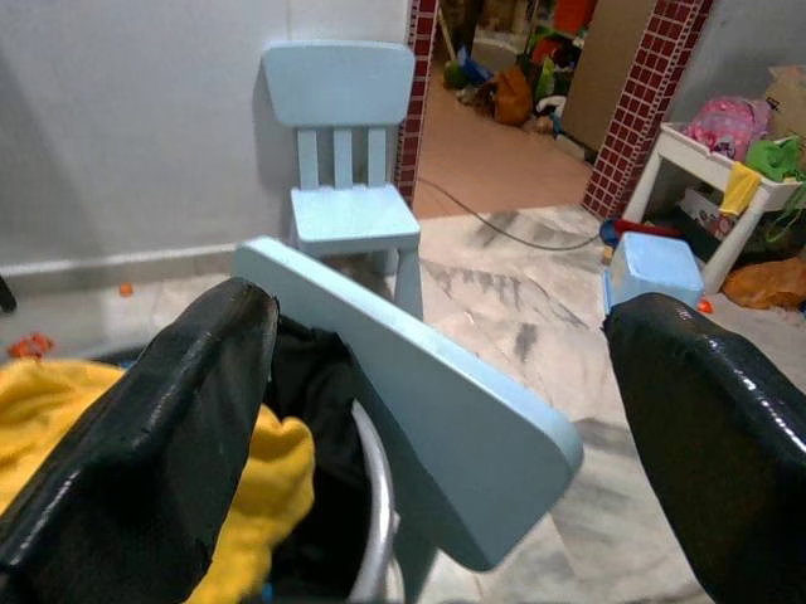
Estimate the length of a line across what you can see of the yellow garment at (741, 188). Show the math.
Physical size ≈ 13.6 cm
Edges: (733, 215), (749, 167)
Apparent size = √((749 − 733)² + (215 − 167)²) = 51 px
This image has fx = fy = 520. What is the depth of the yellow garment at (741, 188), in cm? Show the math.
Depth = focal length × physical size ÷ apparent size = 520 × 13.6 ÷ 51 = 138.7 cm
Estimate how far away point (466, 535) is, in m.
0.43
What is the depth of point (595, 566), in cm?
91.9
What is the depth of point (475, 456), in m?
0.40
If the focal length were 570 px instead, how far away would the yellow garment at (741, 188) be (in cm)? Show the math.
Depth = focal length × physical size ÷ apparent size = 570 × 13.6 ÷ 51 = 152.0 cm
